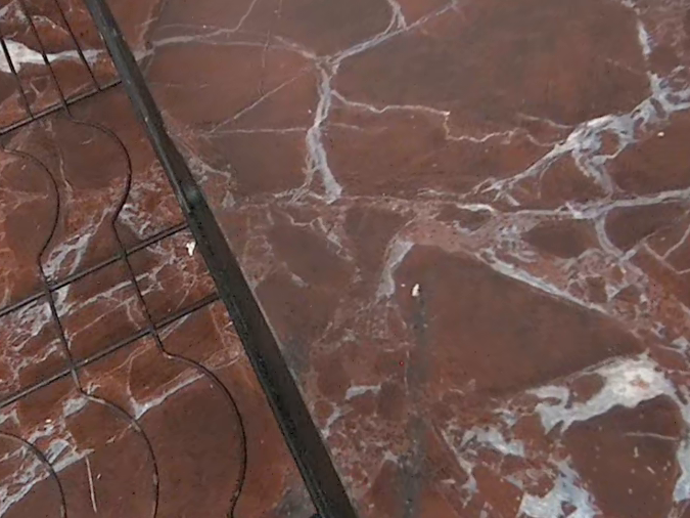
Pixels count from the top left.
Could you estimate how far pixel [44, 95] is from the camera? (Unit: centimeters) It's about 35.6 cm away.
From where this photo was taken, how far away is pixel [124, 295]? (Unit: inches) Looks like 12.0 in.
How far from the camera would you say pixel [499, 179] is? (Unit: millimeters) It's 340 mm away.
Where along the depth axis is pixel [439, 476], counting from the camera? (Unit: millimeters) Close to 277 mm.
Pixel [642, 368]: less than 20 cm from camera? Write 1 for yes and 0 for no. 0
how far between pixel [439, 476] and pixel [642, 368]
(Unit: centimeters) About 9.2 cm apart.
